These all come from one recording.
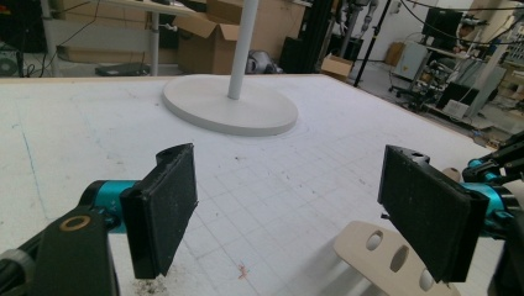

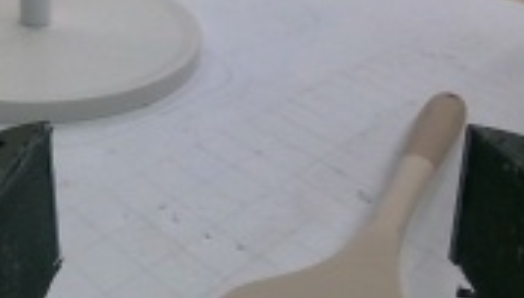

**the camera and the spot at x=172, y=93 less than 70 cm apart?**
yes

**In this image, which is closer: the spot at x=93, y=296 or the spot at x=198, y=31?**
the spot at x=93, y=296

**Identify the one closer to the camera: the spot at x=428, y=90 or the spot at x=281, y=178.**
the spot at x=281, y=178

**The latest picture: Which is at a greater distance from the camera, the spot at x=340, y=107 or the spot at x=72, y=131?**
the spot at x=340, y=107

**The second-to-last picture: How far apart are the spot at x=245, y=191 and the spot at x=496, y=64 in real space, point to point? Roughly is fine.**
379 cm

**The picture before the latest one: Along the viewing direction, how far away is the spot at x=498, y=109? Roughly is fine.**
373 cm

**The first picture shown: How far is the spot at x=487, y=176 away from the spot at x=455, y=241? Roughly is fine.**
36 cm

